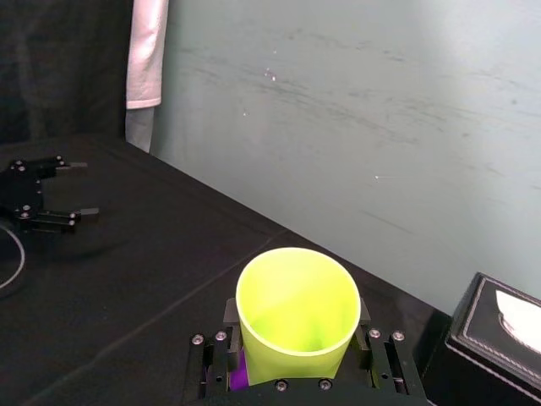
Along the camera's viewing axis, the point at (528, 306) is 30.8 centimeters out.
Ranking the point at (180, 172) and the point at (82, 268) by depth, the farther comes out as the point at (180, 172).
The point at (132, 340) has a depth from the camera of 34.4 centimeters.
The point at (65, 345) lies at roughly 32.7 centimeters from the camera.
Along the camera's viewing axis, the point at (428, 70) is 60.1 centimeters out.
